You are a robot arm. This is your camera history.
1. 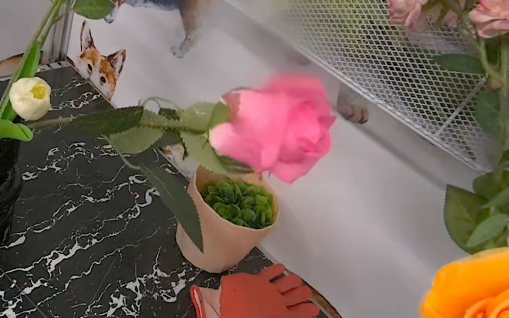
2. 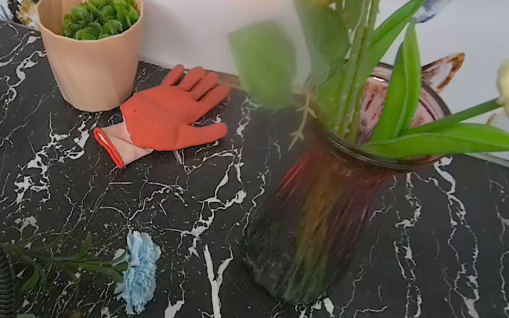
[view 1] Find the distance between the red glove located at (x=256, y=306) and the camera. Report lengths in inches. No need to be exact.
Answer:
Roughly 24 inches.
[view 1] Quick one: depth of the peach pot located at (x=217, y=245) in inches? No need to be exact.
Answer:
Approximately 23 inches.
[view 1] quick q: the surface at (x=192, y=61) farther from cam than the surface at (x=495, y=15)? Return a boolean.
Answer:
True
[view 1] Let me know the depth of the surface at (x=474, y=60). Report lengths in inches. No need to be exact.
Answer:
Depth: 15 inches.
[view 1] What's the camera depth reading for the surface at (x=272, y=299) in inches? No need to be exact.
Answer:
Roughly 25 inches from the viewpoint.
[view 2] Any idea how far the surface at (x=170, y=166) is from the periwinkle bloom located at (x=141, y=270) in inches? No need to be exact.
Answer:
Estimated: 7 inches.
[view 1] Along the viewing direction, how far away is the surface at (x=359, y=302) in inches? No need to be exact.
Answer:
28 inches.
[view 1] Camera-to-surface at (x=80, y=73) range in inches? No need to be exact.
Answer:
Approximately 35 inches.
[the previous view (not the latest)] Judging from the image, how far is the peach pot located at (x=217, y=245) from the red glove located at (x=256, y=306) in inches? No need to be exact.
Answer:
Roughly 4 inches.
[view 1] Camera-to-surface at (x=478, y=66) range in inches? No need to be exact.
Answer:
About 15 inches.
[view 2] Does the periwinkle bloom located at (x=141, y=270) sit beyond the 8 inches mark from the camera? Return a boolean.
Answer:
True
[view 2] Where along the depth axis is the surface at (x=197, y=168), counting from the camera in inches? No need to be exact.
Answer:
I'd say 21 inches.
